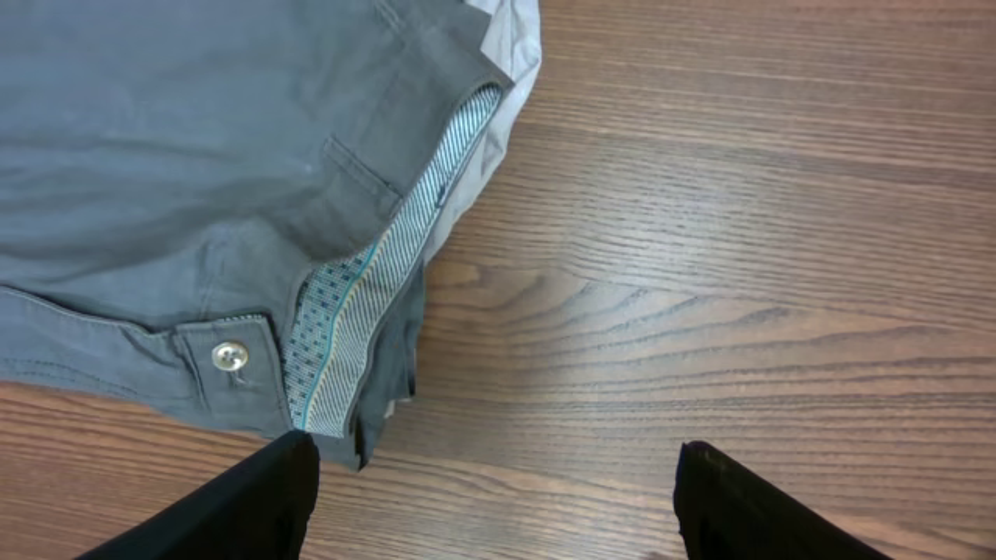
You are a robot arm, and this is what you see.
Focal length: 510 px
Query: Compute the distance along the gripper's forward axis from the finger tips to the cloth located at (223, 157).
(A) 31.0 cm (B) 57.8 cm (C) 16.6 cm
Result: C
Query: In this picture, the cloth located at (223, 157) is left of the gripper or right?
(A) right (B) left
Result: B
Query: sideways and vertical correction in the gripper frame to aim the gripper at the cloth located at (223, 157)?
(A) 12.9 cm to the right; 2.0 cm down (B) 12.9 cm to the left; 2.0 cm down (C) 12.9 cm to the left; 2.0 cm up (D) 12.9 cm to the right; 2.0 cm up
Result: C
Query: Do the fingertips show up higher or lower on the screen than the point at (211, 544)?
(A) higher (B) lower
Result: A
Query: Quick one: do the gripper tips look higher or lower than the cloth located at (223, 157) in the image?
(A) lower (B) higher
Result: A
